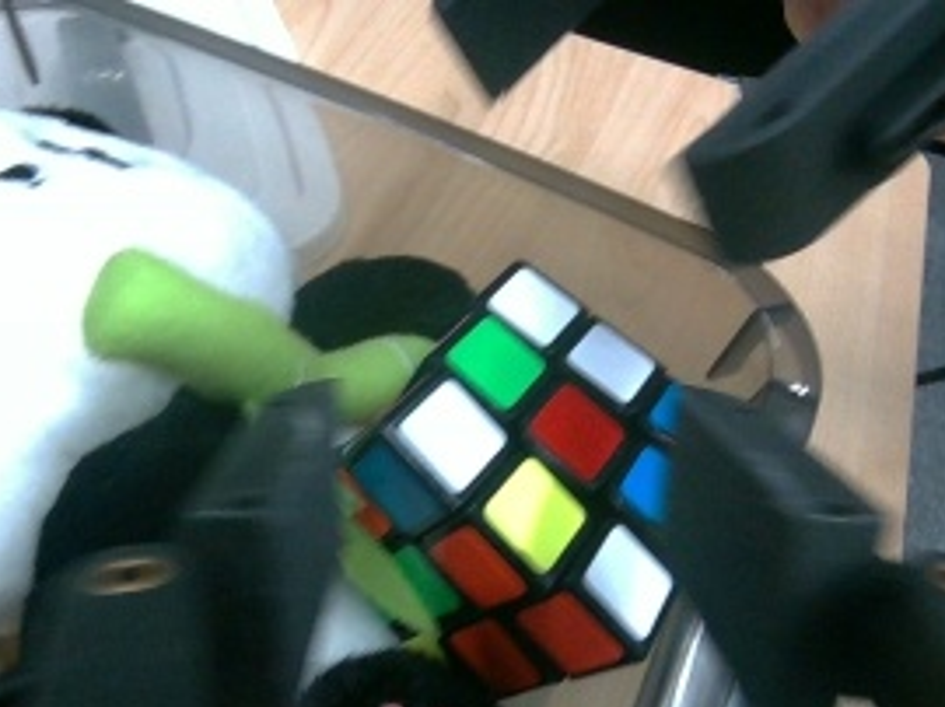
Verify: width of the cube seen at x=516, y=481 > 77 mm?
no

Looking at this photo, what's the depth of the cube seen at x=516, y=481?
about 12.4 cm

